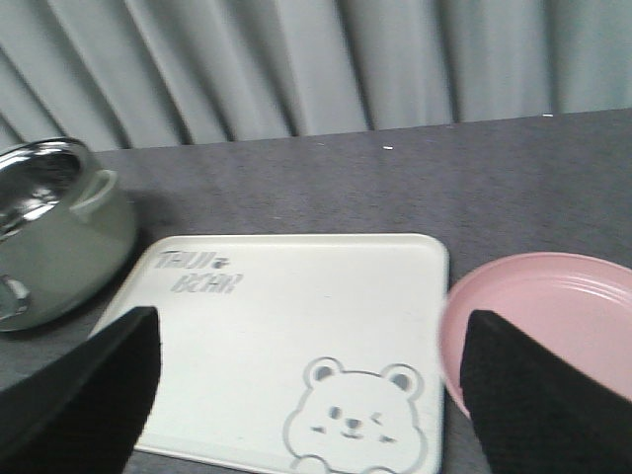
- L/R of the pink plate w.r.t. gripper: Right.
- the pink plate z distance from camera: 17 inches.
